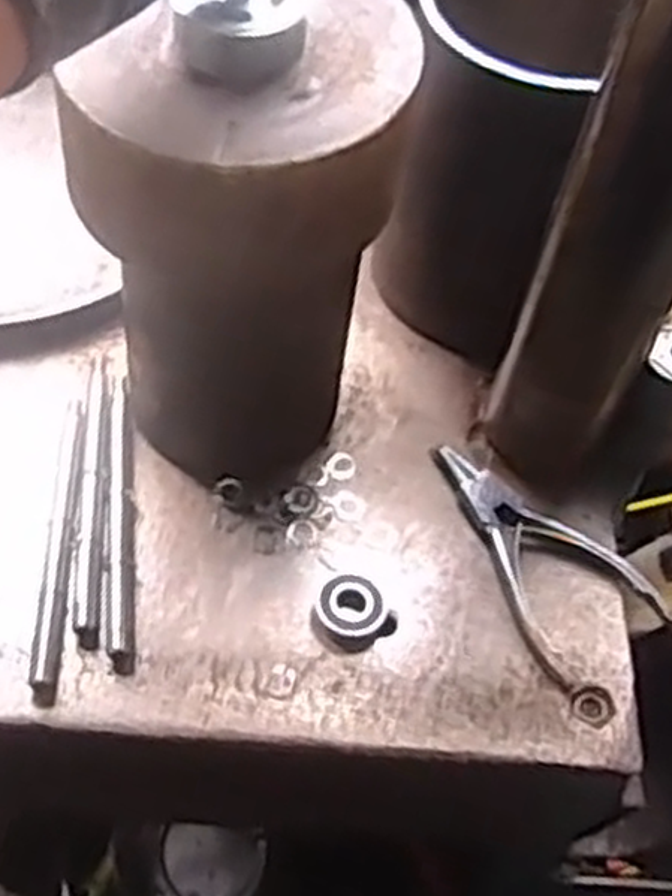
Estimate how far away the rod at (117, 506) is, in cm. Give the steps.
Opposite edges: (119, 377), (119, 674)
Real size ≈ 15.0 cm
Apparent size = 674 - 377 = 297 px
Focal length ≈ 1150 px
Depth = focal length * real size / apparent size = 1150 * 15.0 / 297 = 58.1 cm
